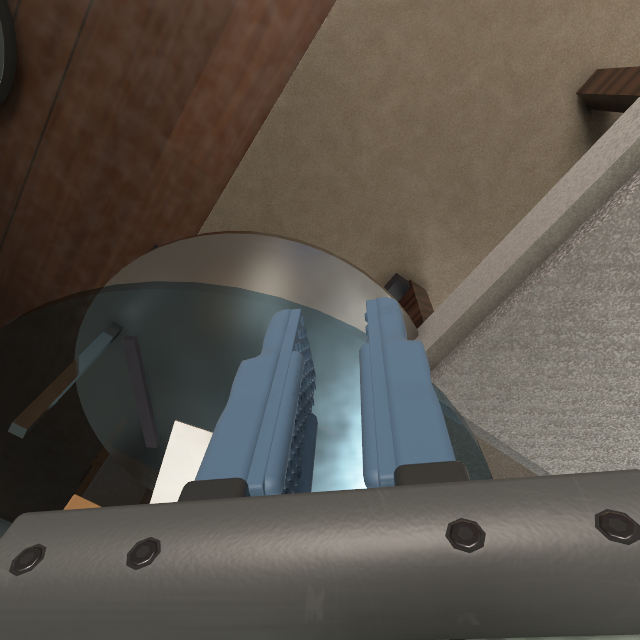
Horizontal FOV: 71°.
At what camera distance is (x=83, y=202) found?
1243mm

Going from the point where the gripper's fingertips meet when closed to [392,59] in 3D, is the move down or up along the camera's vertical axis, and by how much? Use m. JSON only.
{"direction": "up", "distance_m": 0.606}

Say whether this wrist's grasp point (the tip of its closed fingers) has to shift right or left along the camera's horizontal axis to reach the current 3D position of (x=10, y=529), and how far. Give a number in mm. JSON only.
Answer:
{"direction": "left", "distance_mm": 55}

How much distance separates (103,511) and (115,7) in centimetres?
128.7

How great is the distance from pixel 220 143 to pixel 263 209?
19.5cm

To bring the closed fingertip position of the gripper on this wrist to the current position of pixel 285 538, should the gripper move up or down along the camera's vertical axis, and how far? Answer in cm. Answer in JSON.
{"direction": "down", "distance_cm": 2.3}

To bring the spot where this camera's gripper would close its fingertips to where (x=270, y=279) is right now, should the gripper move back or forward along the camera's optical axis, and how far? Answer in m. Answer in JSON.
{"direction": "forward", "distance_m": 0.764}

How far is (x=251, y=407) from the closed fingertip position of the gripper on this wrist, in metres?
0.057

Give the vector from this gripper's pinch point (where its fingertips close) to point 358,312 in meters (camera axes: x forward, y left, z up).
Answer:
(0.787, -0.074, 0.022)

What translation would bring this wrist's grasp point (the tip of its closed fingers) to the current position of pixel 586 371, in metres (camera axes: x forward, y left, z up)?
(0.689, -0.495, -0.090)

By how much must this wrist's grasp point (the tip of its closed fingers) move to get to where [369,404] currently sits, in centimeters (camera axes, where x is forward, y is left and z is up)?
(-5.5, -0.4, -1.2)

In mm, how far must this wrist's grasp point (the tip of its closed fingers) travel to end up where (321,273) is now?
758

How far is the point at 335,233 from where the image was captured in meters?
1.228

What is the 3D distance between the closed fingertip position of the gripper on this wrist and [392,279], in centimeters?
113.4

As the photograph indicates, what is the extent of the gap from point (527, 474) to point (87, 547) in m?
1.790

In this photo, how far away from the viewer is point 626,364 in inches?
32.67

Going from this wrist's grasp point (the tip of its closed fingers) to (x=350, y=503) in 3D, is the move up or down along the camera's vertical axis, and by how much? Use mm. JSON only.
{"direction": "down", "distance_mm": 19}

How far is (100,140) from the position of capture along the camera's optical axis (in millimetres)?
1163

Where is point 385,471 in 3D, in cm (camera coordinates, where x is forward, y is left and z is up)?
(8.0, -1.2, -2.7)

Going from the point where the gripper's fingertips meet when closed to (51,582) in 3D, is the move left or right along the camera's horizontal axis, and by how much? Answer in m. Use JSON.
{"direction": "left", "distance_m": 0.043}
